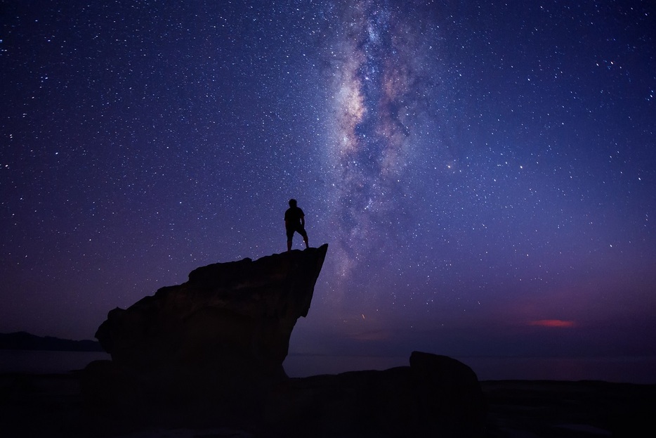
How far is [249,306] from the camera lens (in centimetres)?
1758

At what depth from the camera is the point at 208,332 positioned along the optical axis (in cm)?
1769

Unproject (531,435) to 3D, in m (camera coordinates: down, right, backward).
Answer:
(8.06, 7.57, -14.65)

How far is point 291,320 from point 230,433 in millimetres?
6034

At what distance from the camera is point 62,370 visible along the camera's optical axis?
5416 centimetres

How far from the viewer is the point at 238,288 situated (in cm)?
1800

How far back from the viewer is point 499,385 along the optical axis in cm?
2983

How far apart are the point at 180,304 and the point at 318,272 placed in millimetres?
6743

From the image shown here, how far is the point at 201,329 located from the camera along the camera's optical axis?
17641mm

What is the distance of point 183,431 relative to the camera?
1422cm

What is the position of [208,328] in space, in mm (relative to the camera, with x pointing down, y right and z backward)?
(4926, -5384, -17688)

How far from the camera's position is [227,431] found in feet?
46.9

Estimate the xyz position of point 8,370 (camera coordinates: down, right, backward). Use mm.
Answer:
(17824, -37504, -46219)

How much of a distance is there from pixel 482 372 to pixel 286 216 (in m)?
66.3

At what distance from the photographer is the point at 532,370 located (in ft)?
250
